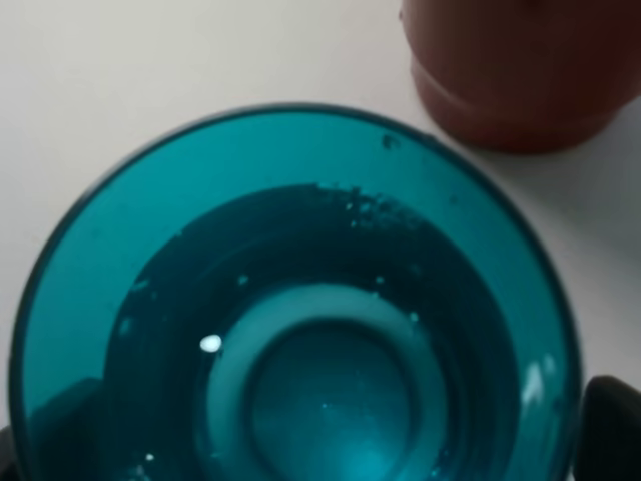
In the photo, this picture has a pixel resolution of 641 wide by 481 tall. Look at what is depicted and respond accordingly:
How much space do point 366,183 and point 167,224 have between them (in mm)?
37

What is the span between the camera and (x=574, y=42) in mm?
143

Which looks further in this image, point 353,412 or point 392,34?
point 392,34

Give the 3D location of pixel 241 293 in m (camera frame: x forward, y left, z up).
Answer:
(0.143, 0.019, -0.012)

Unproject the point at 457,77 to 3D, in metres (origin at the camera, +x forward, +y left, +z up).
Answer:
(0.170, -0.037, 0.046)

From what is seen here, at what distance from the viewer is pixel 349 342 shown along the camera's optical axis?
159mm

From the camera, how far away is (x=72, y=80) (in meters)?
0.222

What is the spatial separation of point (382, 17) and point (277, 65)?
0.139 ft

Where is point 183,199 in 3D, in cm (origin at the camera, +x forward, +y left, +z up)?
(10.8, 2.5, 0.7)

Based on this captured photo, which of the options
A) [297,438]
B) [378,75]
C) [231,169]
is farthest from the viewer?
[378,75]

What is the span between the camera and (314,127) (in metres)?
0.097

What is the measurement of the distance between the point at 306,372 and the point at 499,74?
3.63 inches

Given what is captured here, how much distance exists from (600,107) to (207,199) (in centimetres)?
11.7

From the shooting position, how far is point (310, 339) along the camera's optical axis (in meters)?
0.159

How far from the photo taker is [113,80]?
22.1 centimetres

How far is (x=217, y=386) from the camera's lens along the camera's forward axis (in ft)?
0.487

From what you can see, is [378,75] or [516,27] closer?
[516,27]

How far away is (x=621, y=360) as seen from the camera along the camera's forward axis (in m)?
0.174

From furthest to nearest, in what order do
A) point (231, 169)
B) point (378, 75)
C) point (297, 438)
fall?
point (378, 75) > point (297, 438) > point (231, 169)

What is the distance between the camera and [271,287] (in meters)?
0.146

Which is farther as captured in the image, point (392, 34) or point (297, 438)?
point (392, 34)

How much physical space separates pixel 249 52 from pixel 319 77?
1.11 inches
